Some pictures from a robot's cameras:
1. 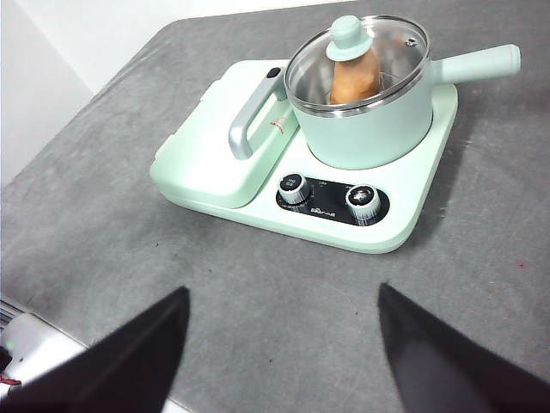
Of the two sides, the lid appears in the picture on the right.
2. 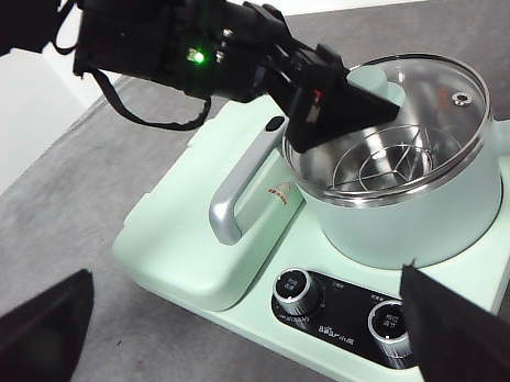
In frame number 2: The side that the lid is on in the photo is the right.
